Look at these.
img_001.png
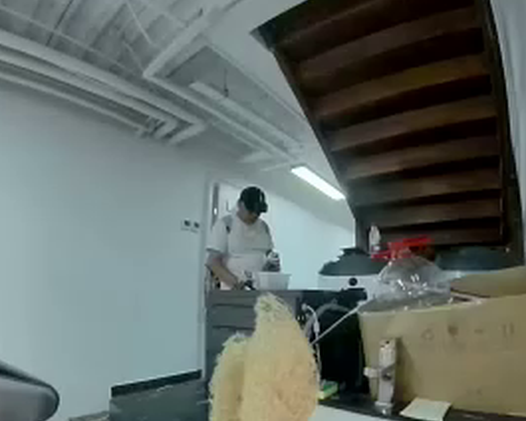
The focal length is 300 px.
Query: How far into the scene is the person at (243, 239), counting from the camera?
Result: 2.24 m
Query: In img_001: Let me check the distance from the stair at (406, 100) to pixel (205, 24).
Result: 1.30 m
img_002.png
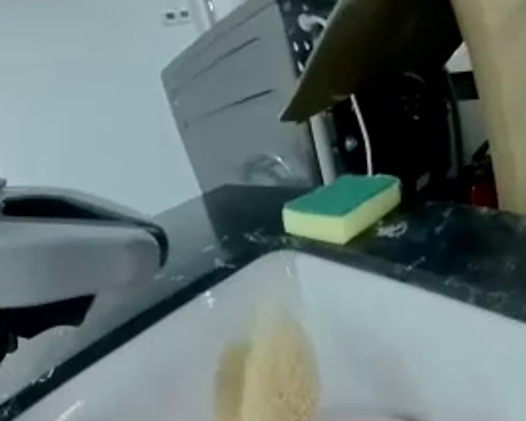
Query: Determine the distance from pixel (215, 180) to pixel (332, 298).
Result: 0.66 m
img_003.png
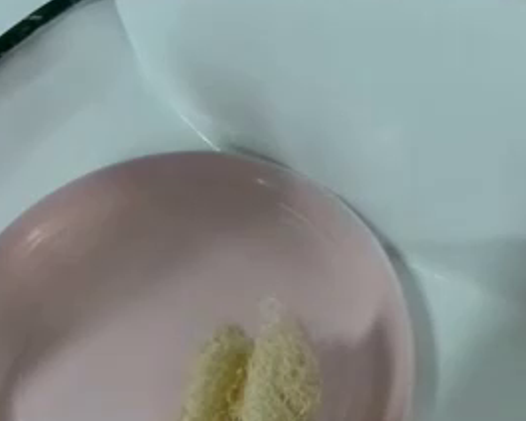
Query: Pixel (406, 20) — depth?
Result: 0.10 m
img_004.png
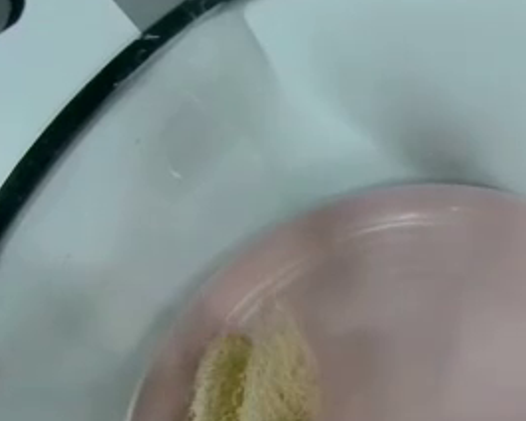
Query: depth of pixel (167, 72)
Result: 0.19 m
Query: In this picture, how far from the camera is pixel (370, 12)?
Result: 0.14 m
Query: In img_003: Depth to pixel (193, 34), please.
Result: 0.19 m
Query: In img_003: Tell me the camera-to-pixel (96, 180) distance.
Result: 0.20 m
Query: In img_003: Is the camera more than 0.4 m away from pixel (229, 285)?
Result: no
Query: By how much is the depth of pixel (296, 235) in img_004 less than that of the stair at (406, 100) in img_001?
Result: 1.70 m
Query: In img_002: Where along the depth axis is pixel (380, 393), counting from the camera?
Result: 0.21 m
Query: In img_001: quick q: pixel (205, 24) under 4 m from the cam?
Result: yes
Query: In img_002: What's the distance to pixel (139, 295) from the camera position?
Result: 0.23 m
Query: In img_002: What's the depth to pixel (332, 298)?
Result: 0.24 m
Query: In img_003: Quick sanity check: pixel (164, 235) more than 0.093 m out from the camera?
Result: yes
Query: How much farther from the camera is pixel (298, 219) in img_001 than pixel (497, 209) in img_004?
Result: 3.98 m
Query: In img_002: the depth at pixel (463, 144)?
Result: 0.92 m
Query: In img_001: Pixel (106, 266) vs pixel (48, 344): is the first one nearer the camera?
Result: no
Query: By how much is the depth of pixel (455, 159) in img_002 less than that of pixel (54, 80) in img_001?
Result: 1.20 m
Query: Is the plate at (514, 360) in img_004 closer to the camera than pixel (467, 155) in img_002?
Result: yes
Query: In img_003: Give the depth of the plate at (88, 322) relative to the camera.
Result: 0.16 m
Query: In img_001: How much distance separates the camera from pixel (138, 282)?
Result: 2.37 m
